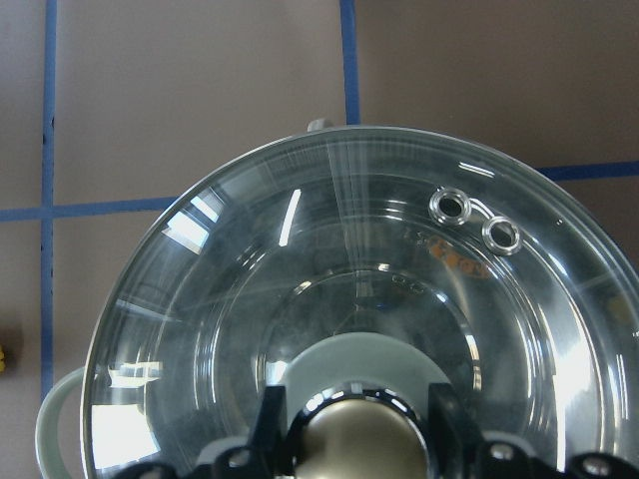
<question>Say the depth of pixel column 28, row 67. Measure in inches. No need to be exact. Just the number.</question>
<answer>15</answer>
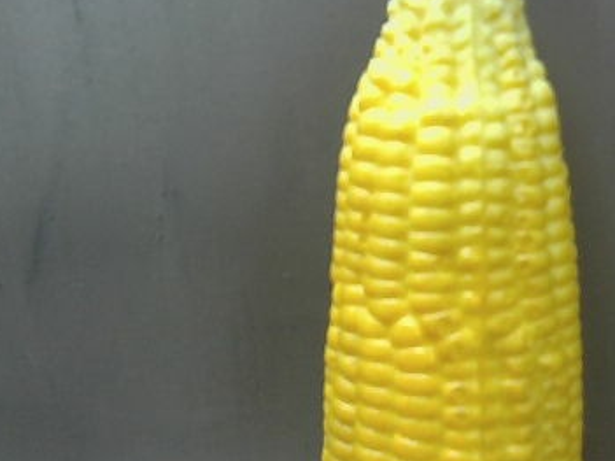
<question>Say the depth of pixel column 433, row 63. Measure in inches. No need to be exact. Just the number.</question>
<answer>5</answer>
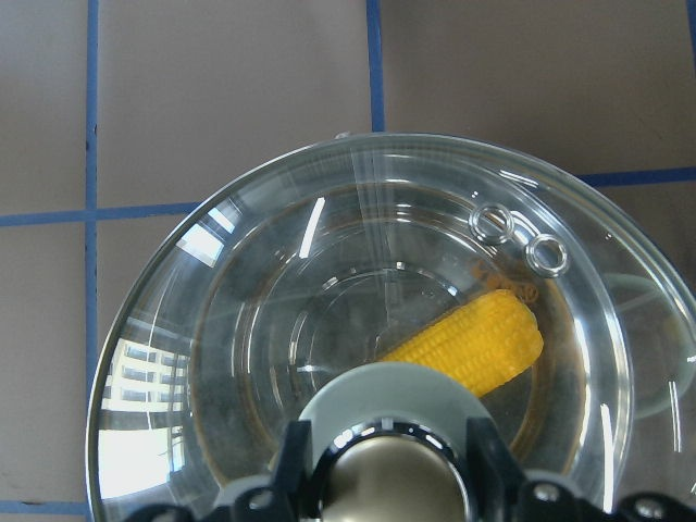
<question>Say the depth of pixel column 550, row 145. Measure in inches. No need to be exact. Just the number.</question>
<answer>15</answer>
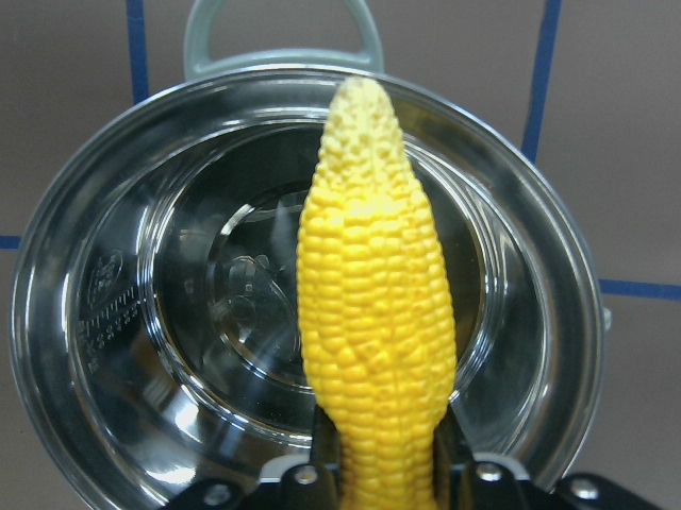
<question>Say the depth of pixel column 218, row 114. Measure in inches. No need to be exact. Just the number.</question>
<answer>7</answer>
